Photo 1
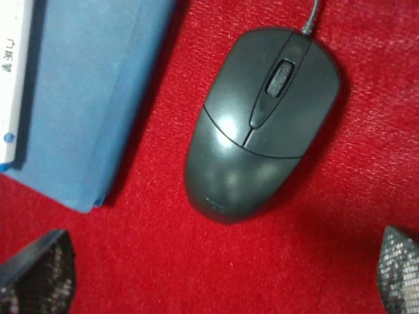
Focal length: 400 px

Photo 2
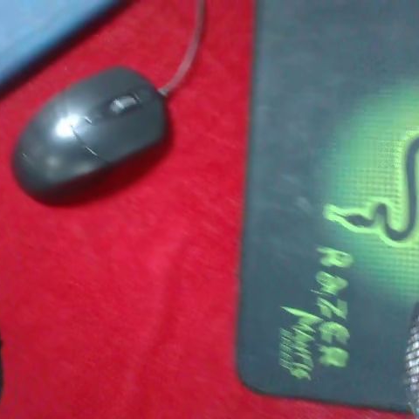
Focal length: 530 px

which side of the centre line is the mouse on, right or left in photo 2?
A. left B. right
A
